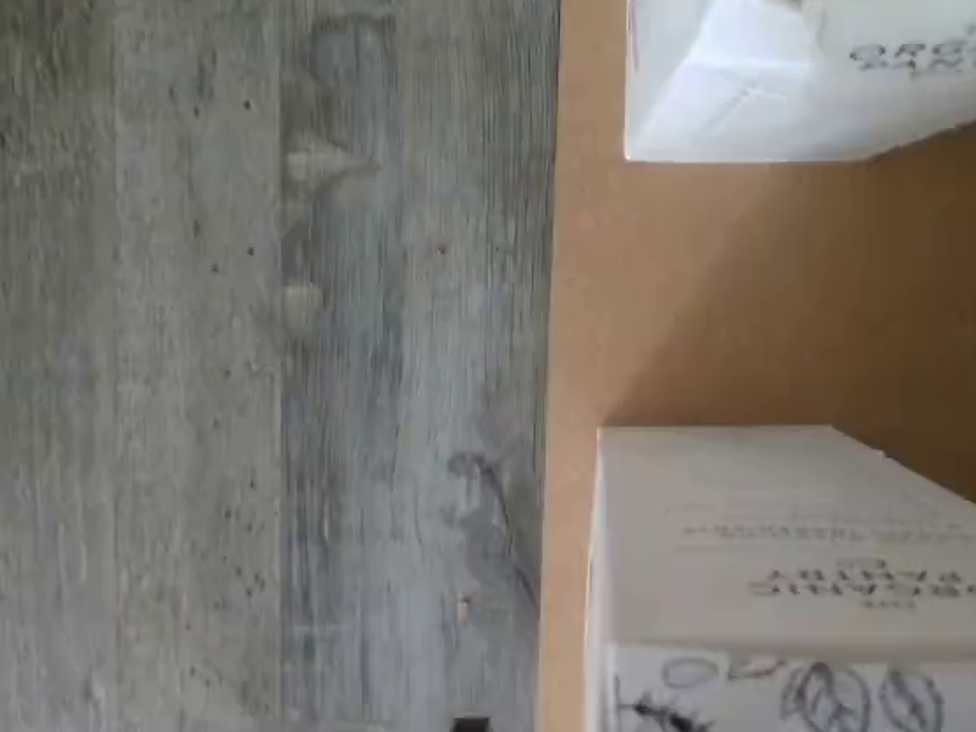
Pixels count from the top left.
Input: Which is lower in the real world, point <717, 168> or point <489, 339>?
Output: Point <489, 339>
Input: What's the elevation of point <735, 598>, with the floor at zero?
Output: 0.241 meters
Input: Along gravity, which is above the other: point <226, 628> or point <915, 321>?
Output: Point <915, 321>
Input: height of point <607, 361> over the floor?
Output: 0.071 meters
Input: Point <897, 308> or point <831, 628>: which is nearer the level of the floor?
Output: Point <897, 308>
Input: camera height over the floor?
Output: 0.364 meters
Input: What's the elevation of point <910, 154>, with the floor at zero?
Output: 0.075 meters
